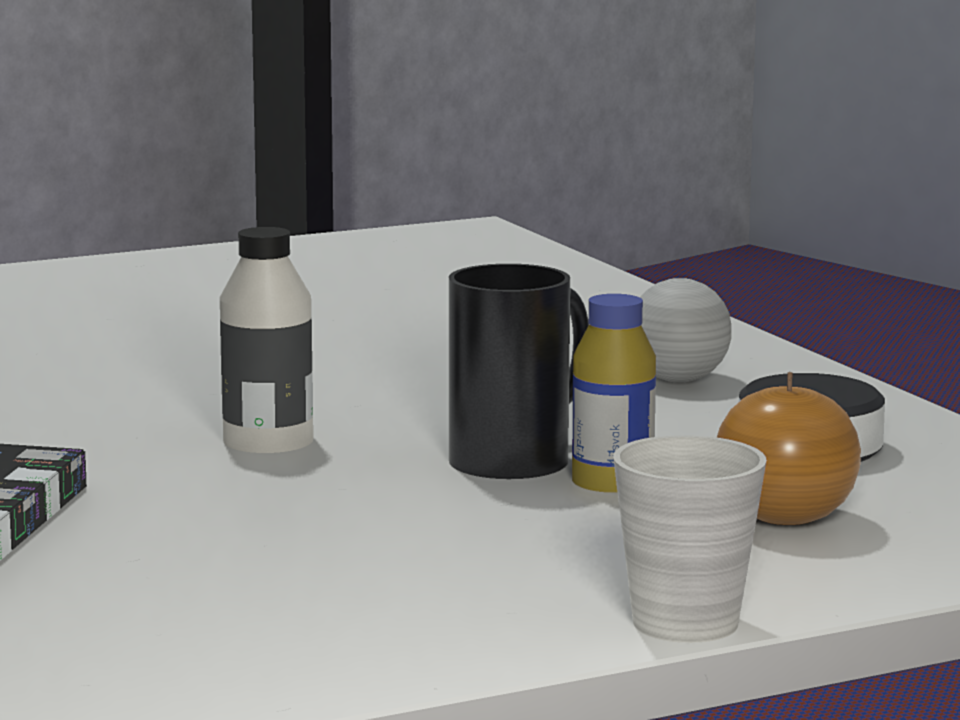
Question: Work out how far the ball at 685,328 is from the camera's viewpoint.
Answer: 1.58 metres

Question: Is the distance from the camera to the bottle at 266,348 greater than the distance to the cup at 688,532?
Answer: yes

Question: What is the distance between the camera and point 573,468?
Answer: 1.41 metres

Question: Judging from the image, how far is the ball at 685,328 from the cup at 688,532?
Answer: 0.43 metres

Question: What's the 3D distance the bottle at 266,348 to point 282,549?
Answer: 0.18 metres

Question: Note to self: check how much farther point 237,219 is from the camera than point 749,493.
Answer: 3.51 metres

Question: How far does point 573,468 sit from point 237,219?
Answer: 3.32 metres

